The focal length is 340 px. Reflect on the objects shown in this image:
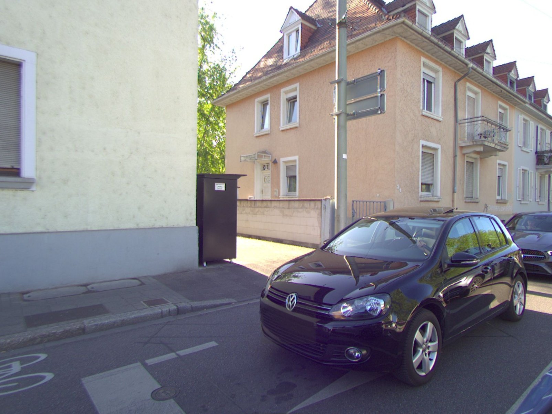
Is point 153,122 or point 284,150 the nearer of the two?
point 153,122

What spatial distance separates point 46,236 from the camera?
5556 millimetres

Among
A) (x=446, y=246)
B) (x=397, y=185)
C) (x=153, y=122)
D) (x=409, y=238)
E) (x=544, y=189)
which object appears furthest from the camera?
(x=544, y=189)

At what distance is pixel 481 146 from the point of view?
15.0 m

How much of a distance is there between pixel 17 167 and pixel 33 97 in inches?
42.9

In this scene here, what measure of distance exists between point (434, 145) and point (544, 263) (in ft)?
26.0

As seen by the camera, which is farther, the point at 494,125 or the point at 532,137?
the point at 532,137

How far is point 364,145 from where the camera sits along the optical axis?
42.8 ft

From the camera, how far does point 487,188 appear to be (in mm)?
17336

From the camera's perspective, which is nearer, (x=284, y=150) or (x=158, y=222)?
(x=158, y=222)

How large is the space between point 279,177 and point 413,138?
6654mm

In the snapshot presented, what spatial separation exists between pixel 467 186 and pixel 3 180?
661 inches

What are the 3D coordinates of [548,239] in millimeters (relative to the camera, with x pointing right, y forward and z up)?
(5749, 7117, -668)

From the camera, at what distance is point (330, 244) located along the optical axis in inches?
171

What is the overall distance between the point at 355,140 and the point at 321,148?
1857 mm

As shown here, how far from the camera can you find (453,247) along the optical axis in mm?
4086

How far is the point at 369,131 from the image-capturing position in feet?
42.3

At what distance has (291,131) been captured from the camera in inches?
643

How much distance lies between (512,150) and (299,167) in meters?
13.2

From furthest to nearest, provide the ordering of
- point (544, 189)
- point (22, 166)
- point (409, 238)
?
point (544, 189), point (22, 166), point (409, 238)

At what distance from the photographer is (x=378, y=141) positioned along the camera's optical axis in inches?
495

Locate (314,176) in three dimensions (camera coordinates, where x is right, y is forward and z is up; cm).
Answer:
(171, 1510, 128)

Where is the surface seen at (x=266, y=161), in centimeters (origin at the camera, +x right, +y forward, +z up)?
(-51, 1826, 235)
